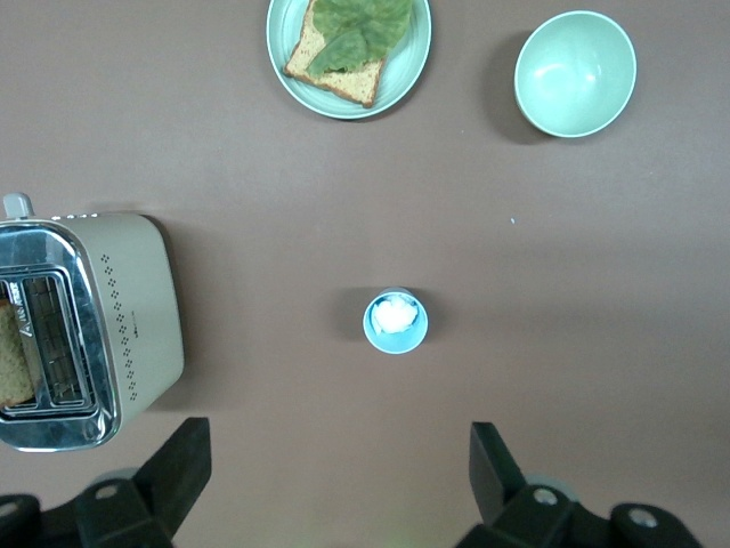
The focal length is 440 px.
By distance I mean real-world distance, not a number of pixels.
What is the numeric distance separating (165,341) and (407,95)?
445 millimetres

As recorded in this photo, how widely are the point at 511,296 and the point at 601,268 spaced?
12.4 centimetres

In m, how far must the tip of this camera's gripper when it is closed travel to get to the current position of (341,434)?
0.517

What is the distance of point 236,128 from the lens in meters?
0.577

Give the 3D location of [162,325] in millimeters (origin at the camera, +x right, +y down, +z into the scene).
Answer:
(-265, 60, 566)

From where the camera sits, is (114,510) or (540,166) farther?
(540,166)

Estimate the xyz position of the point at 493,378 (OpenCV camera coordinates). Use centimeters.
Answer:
(17.7, 14.1, 62.5)

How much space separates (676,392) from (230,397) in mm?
638

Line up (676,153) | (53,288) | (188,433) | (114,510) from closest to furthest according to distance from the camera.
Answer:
(114,510) → (188,433) → (53,288) → (676,153)

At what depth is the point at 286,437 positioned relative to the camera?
658mm

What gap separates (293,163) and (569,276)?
0.398m

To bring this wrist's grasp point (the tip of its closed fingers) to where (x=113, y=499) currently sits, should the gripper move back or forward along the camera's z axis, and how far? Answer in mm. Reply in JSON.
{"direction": "back", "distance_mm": 62}

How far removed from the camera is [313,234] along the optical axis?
59.9cm

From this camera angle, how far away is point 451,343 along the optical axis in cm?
61.9

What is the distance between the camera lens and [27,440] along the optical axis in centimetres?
48.1

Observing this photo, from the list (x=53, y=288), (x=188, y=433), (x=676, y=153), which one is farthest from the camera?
(x=676, y=153)

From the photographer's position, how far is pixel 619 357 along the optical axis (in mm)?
610

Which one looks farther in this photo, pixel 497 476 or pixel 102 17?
pixel 102 17

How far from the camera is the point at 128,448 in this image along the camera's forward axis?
673mm

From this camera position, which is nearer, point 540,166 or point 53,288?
point 53,288

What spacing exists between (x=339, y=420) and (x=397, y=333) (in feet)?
0.569

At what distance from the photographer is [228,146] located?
0.581 m

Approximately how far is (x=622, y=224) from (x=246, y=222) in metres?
0.499

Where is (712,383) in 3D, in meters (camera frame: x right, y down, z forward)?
(0.479, 0.145, 0.611)

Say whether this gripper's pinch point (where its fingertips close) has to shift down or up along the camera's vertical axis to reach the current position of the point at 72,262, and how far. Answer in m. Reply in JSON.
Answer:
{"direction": "up", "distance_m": 0.079}

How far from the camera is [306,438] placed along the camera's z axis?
657mm

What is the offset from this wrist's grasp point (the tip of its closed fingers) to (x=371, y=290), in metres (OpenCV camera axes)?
(0.014, -0.046, 0.446)
